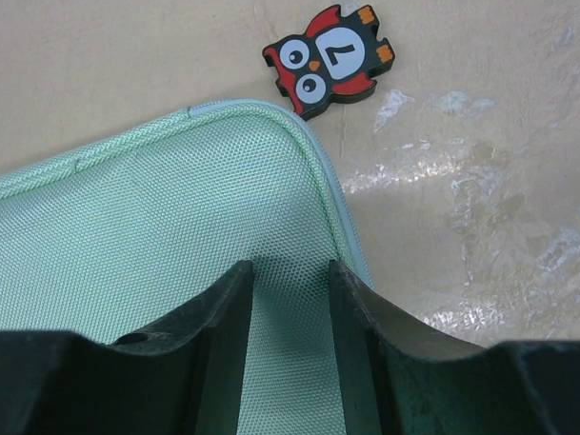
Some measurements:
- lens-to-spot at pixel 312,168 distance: 6.8 inches
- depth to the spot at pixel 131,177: 7.7 inches
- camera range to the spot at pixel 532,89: 8.9 inches
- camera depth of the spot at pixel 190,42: 9.9 inches
